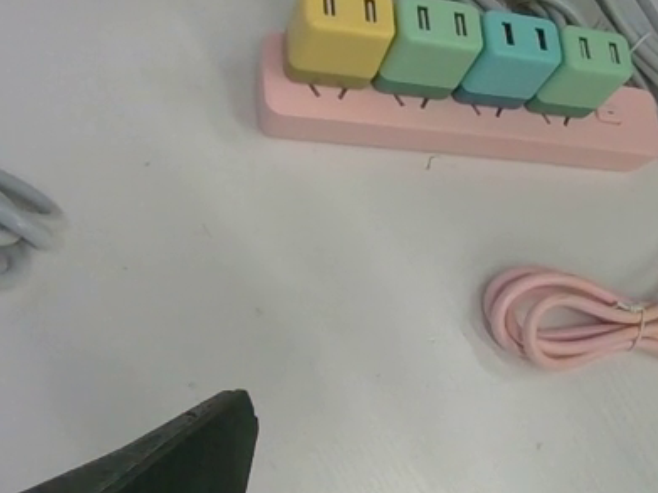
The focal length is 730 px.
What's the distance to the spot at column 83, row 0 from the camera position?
about 14.6 inches
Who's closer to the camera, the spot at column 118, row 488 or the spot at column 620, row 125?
the spot at column 118, row 488
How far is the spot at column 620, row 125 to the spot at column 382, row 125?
about 5.6 inches
